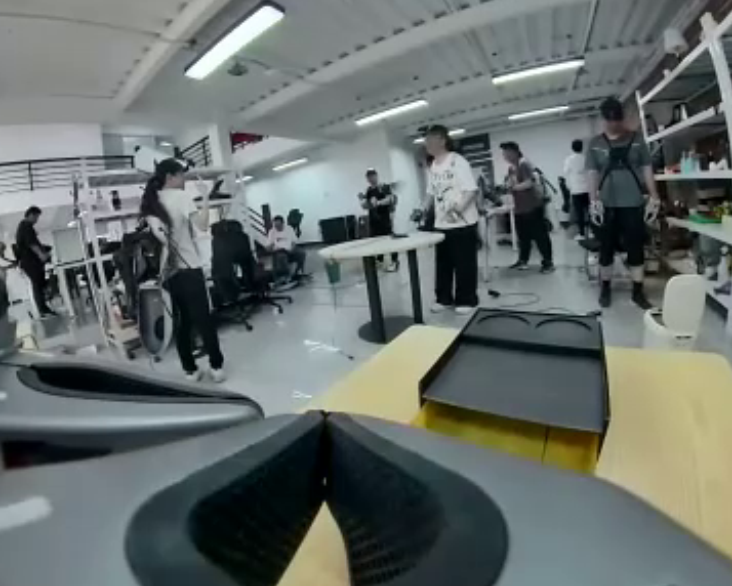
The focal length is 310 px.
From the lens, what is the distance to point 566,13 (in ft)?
15.825

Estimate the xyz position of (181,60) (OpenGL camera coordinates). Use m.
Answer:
(-3.704, 4.766, -4.652)

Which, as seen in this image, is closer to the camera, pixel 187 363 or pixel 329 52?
pixel 187 363

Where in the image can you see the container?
(525, 371)

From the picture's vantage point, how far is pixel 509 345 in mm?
813

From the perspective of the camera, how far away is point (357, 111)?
31.049 ft

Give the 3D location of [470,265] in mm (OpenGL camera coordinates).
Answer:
(1810, 458, -5284)

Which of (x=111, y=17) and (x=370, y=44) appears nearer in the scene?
(x=111, y=17)

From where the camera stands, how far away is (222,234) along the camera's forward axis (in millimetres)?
6056

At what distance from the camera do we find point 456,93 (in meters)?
8.918

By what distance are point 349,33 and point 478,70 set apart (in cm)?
486.2

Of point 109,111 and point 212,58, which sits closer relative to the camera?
point 212,58

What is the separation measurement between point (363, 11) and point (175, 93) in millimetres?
4915

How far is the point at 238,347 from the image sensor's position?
5309 mm

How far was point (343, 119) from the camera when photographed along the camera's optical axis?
31.315 feet

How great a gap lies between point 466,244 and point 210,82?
22.587ft

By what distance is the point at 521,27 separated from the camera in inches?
219.51

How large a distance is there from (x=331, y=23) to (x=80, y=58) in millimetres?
4940
